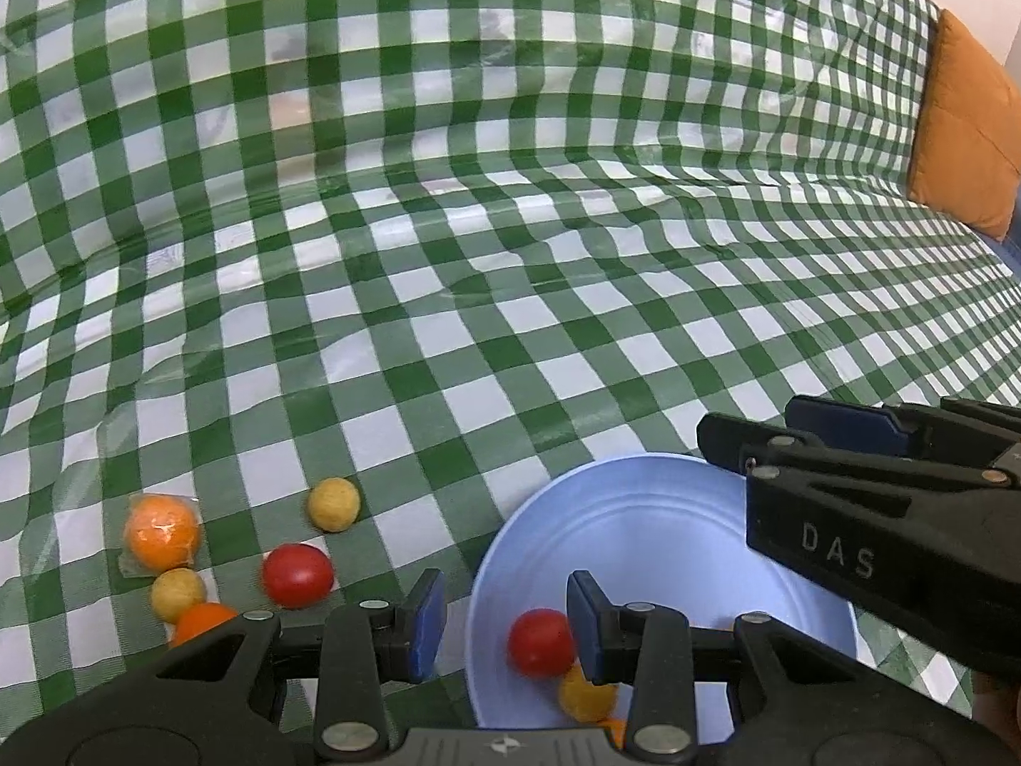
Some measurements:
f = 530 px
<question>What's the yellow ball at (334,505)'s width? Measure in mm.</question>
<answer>28 mm</answer>
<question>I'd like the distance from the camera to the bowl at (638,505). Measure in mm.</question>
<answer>273 mm</answer>
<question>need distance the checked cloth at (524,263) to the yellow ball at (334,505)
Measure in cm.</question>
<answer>23.2 cm</answer>
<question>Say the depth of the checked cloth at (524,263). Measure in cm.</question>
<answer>37.9 cm</answer>
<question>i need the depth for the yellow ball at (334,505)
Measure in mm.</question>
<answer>248 mm</answer>
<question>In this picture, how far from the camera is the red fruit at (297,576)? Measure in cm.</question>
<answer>22.1 cm</answer>
